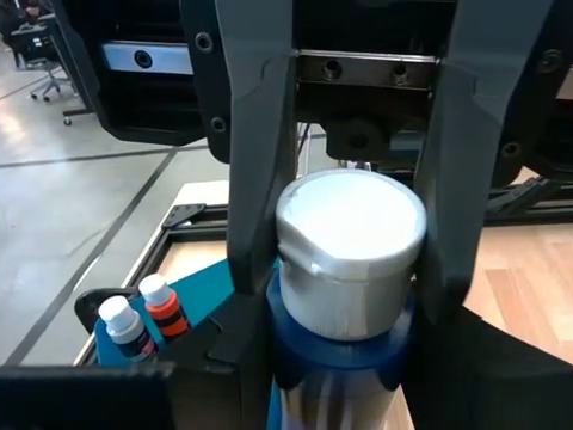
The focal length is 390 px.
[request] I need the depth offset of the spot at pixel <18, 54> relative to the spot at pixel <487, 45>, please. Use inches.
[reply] 144.1 inches.
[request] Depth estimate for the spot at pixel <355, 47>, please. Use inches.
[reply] 4.4 inches.
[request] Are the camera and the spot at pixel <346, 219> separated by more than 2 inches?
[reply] Yep.
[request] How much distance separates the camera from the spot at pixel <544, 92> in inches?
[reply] 3.7 inches.
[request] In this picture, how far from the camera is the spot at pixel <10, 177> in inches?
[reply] 120.9 inches.
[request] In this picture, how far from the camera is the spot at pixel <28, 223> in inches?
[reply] 97.0 inches.
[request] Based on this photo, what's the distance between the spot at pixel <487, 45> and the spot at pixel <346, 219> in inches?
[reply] 2.1 inches.
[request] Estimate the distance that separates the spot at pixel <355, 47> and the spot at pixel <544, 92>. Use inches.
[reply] 2.0 inches.
